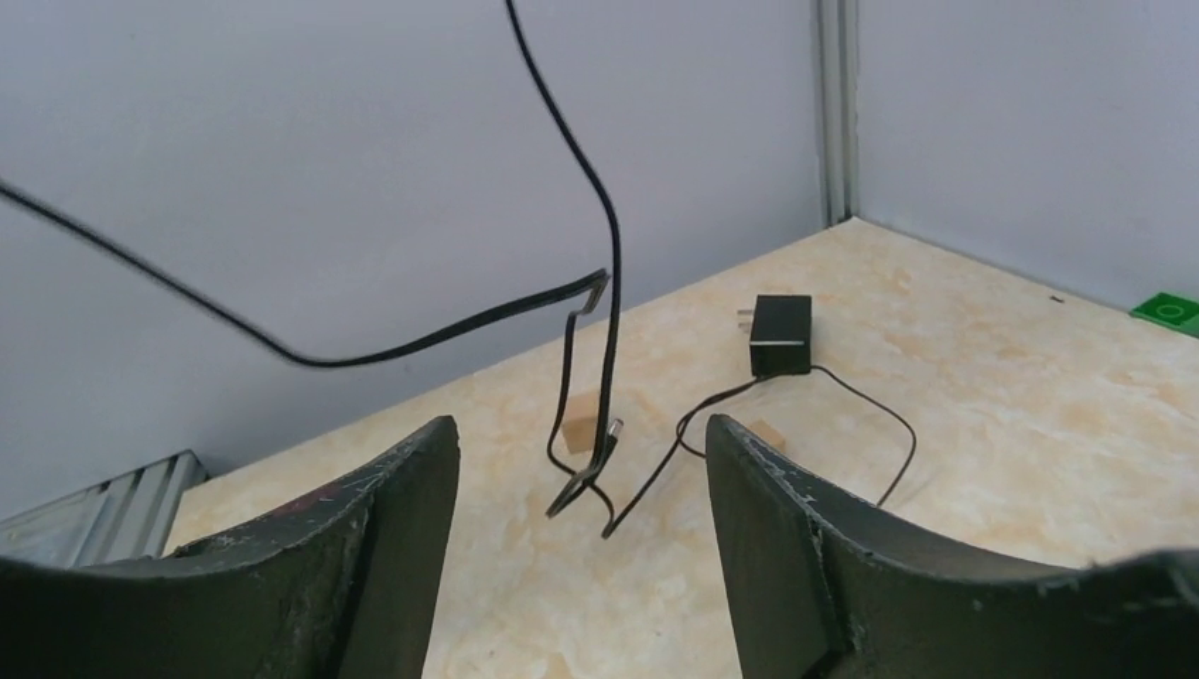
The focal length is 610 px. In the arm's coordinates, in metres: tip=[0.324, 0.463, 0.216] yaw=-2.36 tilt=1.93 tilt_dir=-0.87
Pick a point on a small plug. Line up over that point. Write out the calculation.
Small plug: pixel (614, 427)
Spot straight below the gripper: below the image
Offset right in the image ≈ -0.021 m
Offset up in the image ≈ 0.248 m
Image right, in the arm's axes = (cos(yaw), sin(yaw)) = (cos(-2.36), sin(-2.36)) = (-0.710, -0.704)
Image up, in the arm's axes = (-sin(yaw), cos(yaw)) = (0.704, -0.710)
Move = offset right * image right + offset up * image up = -0.021 * (-0.710, -0.704) + 0.248 * (0.704, -0.710) = (0.190, -0.161) m
Target = tip + move = (0.324, 0.463) + (0.190, -0.161) = (0.514, 0.302) m
Length of the move = sqrt(0.190^2 + (-0.161)^2) = 0.249 m
Lined up before moving (within 0.02 m)? 0.249 >= 0.02, so no
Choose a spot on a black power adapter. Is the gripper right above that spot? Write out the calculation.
Black power adapter: pixel (781, 333)
Spot straight below the gripper: below the image
Offset right in the image ≈ 0.113 m
Offset up in the image ≈ 0.285 m
Image right, in the arm's axes = (cos(yaw), sin(yaw)) = (cos(-2.36), sin(-2.36)) = (-0.710, -0.704)
Image up, in the arm's axes = (-sin(yaw), cos(yaw)) = (0.704, -0.710)
Move = offset right * image right + offset up * image up = 0.113 * (-0.710, -0.704) + 0.285 * (0.704, -0.710) = (0.120, -0.282) m
Target = tip + move = (0.324, 0.463) + (0.120, -0.282) = (0.444, 0.181) m
Length of the move = sqrt(0.120^2 + (-0.282)^2) = 0.306 m
Lined up (within 0.02 m)? 0.306 >= 0.02, so no
